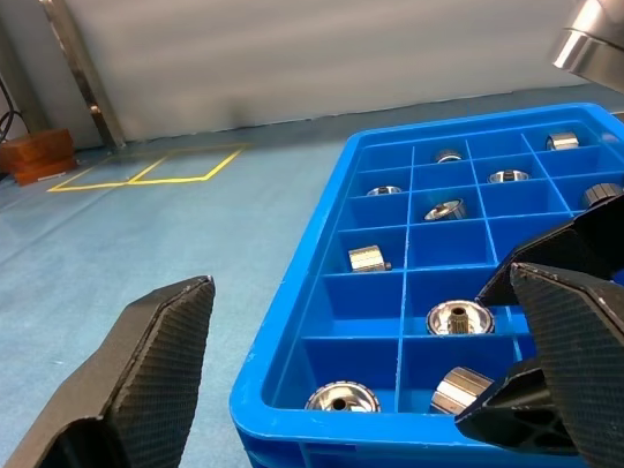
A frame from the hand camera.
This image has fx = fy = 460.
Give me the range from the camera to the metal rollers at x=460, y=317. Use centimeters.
22.0
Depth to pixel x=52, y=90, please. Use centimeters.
86.6
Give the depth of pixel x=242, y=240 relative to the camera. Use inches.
16.9
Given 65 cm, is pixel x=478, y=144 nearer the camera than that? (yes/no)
yes
